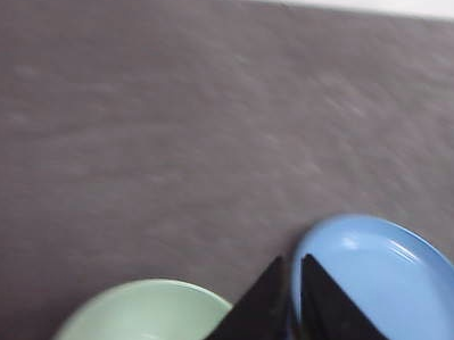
If a marble started at the blue plate at pixel (414, 295) and rolled straight toward the left edge of the photo, would it cross the photo's centre line?
=> yes
Suppose the image is cut down the middle and the two halves trade places. Would the part of the green bowl at pixel (139, 328) then sit in the right-hand half?
=> yes
